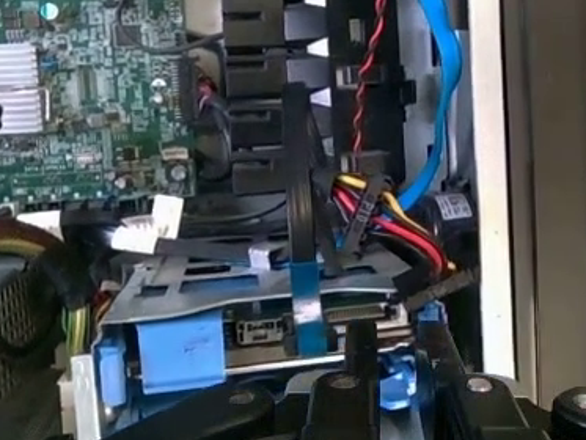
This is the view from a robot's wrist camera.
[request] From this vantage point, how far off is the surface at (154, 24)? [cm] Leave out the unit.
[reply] 32.4
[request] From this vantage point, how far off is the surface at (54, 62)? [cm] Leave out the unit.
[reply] 32.0
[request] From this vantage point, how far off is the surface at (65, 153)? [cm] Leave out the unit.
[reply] 33.0
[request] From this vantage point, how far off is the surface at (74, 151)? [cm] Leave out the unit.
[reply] 33.1
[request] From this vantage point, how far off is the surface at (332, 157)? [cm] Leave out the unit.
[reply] 25.9
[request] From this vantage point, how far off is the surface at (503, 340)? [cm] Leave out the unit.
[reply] 20.5
